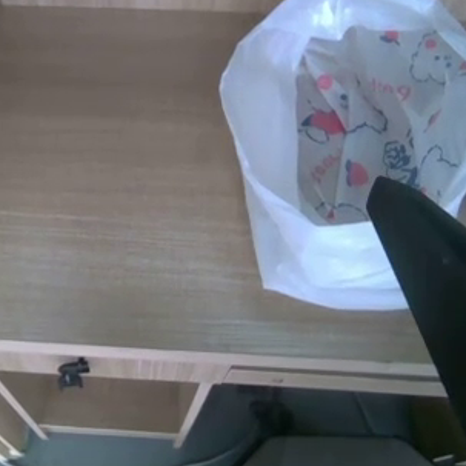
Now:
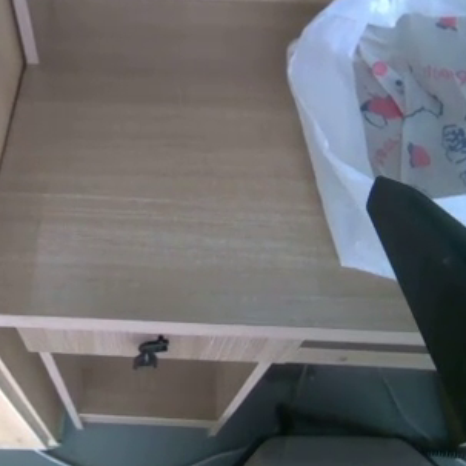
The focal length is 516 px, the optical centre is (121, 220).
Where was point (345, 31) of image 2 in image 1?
[285, 44]
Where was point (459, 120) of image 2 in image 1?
[401, 137]
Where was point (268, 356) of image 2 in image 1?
[203, 377]
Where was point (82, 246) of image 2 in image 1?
[2, 265]
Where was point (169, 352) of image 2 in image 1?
[98, 372]
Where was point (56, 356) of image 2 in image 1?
out of view
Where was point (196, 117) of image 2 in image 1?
[133, 131]
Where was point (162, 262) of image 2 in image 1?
[81, 282]
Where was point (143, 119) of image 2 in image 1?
[79, 133]
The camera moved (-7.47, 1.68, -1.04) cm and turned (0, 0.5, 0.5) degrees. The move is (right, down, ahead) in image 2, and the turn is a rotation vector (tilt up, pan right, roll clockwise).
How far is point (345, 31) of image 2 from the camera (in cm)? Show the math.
In image 1: (285, 44)
Lens distortion: small
With the camera's turn undone = (285, 44) rotated by (0, -0.5, -0.5) degrees = (279, 43)
Shift in x = 279 - 345 = -66 px
Pixels from centre = 279 - 121 = 158 px
Depth = (focal length × move right - pixels from centre × move ahead) / shift = (516 × (-7.47) - 158 × (-1.04)) / (-66) = (-3854.52 - (-164.32)) / (-66) = -3690.2 / (-66) = 55.9 cm
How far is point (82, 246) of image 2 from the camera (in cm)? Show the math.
In image 1: (2, 265)
Lens distortion: small
With the camera's turn undone = (2, 265) rotated by (0, -0.5, -0.5) degrees = (-2, 266)
Shift in x = -2 - 82 = -84 px
Pixels from centre = -2 - 121 = -123 px
Depth = (focal length × move right - pixels from centre × move ahead) / shift = (516 × (-7.47) - (-123) × (-1.04)) / (-84) = (-3854.52 - 127.92) / (-84) = -3982.44 / (-84) = 47.4 cm
